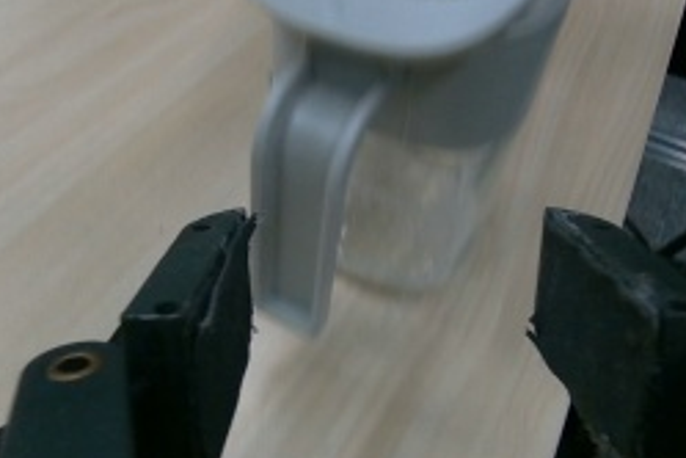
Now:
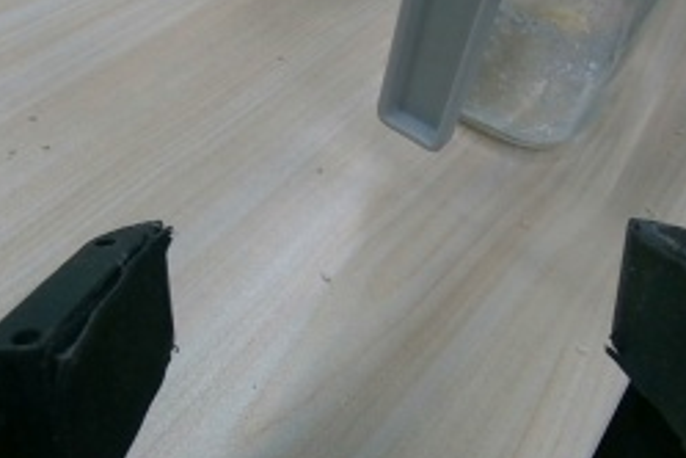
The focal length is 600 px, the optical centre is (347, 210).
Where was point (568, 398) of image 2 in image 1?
out of view
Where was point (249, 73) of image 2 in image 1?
[129, 251]
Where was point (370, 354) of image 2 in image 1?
out of view
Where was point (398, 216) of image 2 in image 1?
[290, 392]
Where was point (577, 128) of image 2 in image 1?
[454, 268]
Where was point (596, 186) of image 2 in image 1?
[481, 320]
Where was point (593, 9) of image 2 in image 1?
[441, 182]
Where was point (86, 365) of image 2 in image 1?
on the gripper
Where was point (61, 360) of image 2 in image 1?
on the gripper
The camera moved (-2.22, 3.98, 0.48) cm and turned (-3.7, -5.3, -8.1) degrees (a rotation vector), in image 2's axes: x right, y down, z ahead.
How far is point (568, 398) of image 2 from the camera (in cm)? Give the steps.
In image 1: out of view, so can't triangulate
Estimated depth: about 15.2 cm
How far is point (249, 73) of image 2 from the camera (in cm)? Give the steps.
In image 1: (129, 251)
Lens distortion: small
Without the rotation = (129, 251) rotated by (3.7, 5.3, 8.1) degrees = (189, 185)
Shift in y = 185 - 73 = 112 px
Pixels from centre = 185 - 210 = -25 px
Depth = (focal length * move down - pixels from centre * move ahead) / shift = (600 * 3.98 - (-25) * 0.48) / 112 = (2388 - (-12)) / 112 = 2400 / 112 = 21.4 cm
